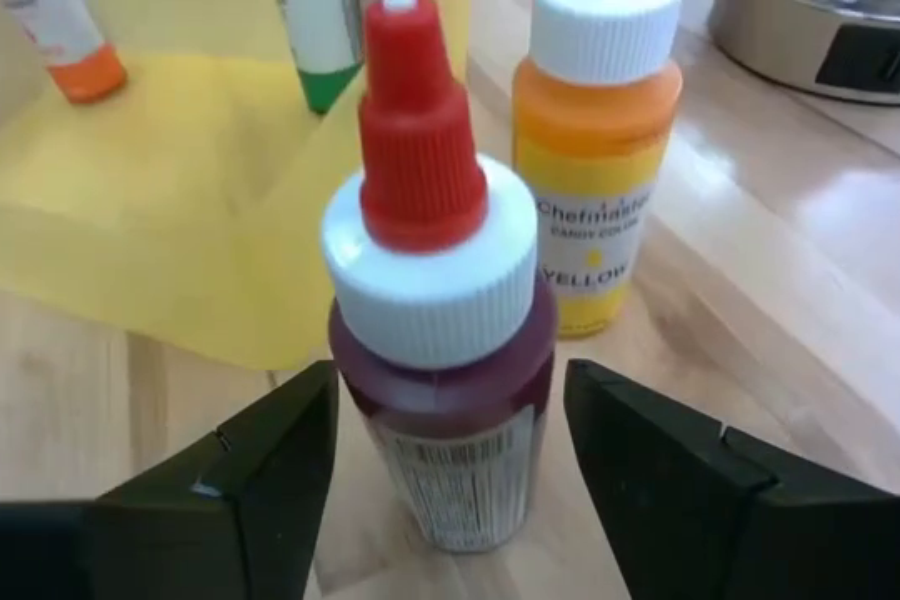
Reading across the image the way English is read, which one comes later, the orange-capped bottle located at [87, 72] or the red-capped bottle located at [442, 315]? The red-capped bottle.
If a cord tied at the lens exactly reached the red-capped bottle located at [442, 315], would it be too short for the orange-capped bottle located at [87, 72]? Yes.
Would the red-capped bottle located at [442, 315] need a longer hook than the orange-capped bottle located at [87, 72] to pull it in to the camera? No.
A tool is carried from the red-capped bottle located at [442, 315] straight over to the orange-capped bottle located at [87, 72]. Does it head right or left in the picture? Left.
